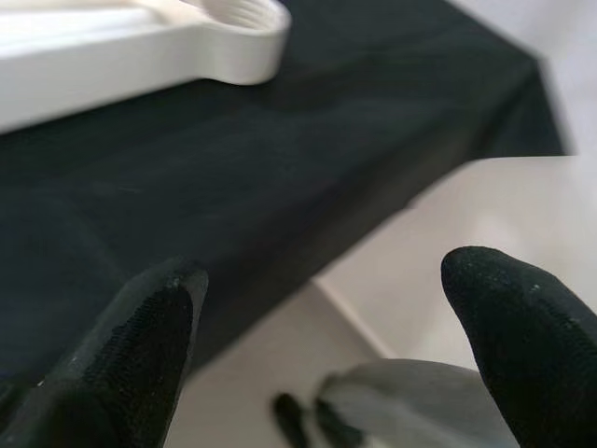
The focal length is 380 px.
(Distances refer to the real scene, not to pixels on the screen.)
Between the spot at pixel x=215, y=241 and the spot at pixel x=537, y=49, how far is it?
425 millimeters

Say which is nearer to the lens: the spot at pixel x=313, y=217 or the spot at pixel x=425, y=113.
the spot at pixel x=313, y=217

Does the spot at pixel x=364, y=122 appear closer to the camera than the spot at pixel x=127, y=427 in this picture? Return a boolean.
false

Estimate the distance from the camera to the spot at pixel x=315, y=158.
245 millimeters

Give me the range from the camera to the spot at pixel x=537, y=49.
414 millimeters

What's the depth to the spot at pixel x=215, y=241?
193 millimeters

